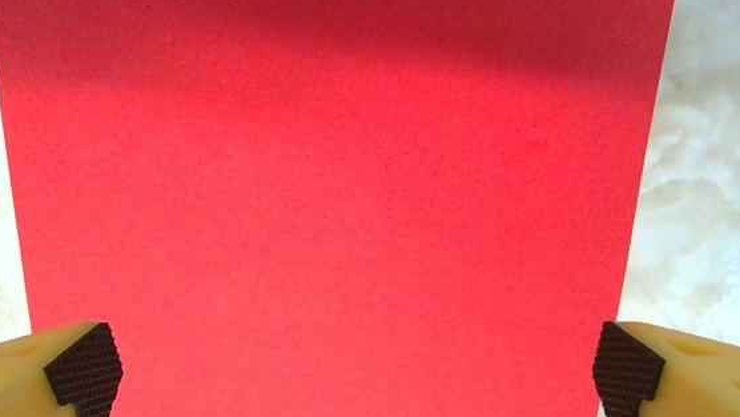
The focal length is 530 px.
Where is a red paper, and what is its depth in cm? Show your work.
Location: (326, 127)
Endpoints: (9, 162), (635, 195)
Span in the image = sqrt((635 - 9)^2 + (195 - 162)^2) = 627 px
Real span ≈ 18.9 cm
Distance from the camera = focal length * real span / span in the image = 530 * 18.9 / 627 = 16.0 cm
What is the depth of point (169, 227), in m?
0.158
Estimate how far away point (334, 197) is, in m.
0.159
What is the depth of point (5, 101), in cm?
14.6
